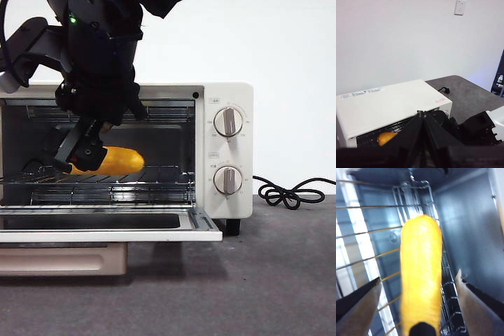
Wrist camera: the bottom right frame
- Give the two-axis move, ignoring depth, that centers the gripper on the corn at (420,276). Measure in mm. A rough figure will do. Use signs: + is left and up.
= -1, 13
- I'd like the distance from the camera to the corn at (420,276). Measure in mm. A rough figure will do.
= 117
